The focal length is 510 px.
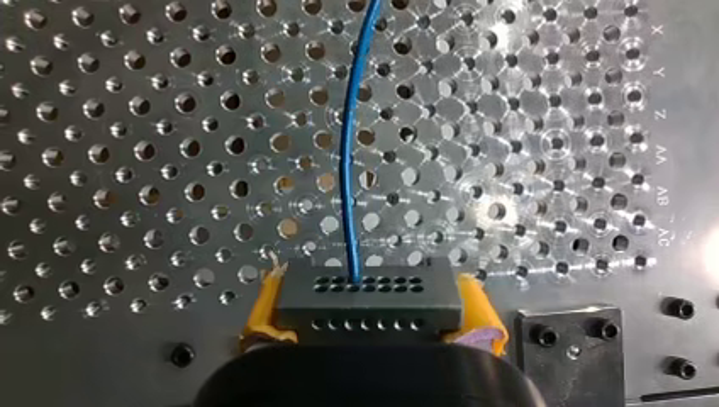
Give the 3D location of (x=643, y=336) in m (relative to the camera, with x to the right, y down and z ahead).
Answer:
(0.140, 0.059, 0.254)

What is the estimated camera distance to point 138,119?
0.229 m

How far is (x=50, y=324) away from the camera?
0.765 feet

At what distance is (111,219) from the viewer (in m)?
0.232

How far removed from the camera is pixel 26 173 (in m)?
0.228

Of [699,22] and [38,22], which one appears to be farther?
[699,22]

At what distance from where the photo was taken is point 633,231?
9.86 inches

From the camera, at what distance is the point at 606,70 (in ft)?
0.801

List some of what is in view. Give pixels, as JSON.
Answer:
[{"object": "dark connector", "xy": [370, 301]}, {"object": "blue cable", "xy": [348, 153]}]

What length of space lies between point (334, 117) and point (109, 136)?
101 millimetres

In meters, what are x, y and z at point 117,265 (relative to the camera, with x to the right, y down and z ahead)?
(-0.111, 0.022, 0.234)

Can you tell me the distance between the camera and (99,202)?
0.761 ft

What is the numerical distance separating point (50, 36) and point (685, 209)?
1.005ft

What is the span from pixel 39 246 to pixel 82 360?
0.055 metres

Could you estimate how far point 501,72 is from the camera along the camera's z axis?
0.240m

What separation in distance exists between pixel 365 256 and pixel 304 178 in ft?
0.153
